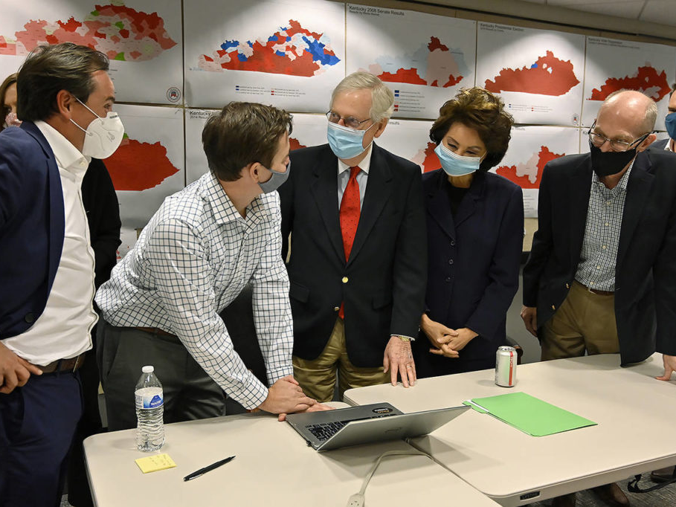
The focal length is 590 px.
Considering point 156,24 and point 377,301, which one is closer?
point 377,301

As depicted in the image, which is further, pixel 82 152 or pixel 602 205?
pixel 602 205

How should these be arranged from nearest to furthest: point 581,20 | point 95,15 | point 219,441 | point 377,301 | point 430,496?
point 430,496 → point 219,441 → point 377,301 → point 95,15 → point 581,20

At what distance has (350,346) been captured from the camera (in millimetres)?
2147

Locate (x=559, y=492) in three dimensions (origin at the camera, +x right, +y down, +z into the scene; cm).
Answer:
(52, 56, 137)

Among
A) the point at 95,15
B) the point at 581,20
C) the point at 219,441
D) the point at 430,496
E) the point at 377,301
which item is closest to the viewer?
the point at 430,496

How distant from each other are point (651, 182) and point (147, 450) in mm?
1954

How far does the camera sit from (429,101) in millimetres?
3676

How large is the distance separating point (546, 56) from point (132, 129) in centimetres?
281

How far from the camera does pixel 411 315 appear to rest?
2107 mm

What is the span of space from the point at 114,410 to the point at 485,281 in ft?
4.56

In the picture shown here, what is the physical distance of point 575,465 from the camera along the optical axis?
1.44 m

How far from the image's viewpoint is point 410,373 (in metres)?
2.02

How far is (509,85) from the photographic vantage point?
12.9ft

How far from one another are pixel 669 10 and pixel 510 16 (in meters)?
1.27

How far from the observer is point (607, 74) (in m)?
4.31

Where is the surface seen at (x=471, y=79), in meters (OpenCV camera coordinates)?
(0.86, -1.12, 3.79)

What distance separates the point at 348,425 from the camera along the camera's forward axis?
1.33m

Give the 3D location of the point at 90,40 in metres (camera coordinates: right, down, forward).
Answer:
(-1.18, -1.01, 2.78)

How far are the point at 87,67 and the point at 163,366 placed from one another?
86 centimetres

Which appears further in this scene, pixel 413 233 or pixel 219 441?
pixel 413 233

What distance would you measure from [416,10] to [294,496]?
3.10 m

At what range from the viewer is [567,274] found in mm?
2367
